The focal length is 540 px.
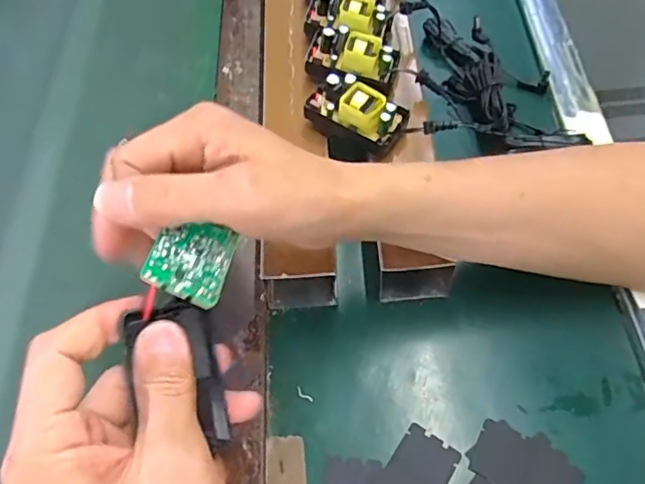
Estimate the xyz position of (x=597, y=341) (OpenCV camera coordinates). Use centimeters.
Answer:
(19.0, 6.9, 37.2)

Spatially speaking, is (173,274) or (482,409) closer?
(173,274)

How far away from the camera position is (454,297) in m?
0.395

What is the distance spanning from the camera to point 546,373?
36.9cm

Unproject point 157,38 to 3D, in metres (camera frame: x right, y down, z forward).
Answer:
(-0.171, -0.212, 0.563)

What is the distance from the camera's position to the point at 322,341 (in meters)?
0.385

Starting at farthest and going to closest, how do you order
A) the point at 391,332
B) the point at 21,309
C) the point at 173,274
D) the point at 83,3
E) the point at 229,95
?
the point at 83,3, the point at 229,95, the point at 21,309, the point at 391,332, the point at 173,274

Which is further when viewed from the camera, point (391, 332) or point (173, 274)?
point (391, 332)

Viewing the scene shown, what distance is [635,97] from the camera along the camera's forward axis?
121.9 cm

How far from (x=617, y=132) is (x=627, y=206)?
1.100 m

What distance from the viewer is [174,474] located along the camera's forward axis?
0.198 meters

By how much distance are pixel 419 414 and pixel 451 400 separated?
2.4 cm

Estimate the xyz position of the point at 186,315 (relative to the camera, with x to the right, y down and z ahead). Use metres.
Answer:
(-0.065, 0.035, 0.259)

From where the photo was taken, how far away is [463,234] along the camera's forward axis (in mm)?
318

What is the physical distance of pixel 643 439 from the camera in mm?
338

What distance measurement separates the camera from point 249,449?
34.4 cm

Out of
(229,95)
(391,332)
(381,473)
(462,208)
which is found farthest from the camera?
(229,95)

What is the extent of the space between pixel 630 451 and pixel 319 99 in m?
0.313

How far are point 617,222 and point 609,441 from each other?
137 millimetres

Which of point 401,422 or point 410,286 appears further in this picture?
point 410,286

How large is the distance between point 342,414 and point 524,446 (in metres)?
0.116

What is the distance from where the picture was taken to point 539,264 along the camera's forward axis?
1.150 ft

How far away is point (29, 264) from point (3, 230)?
0.040 m
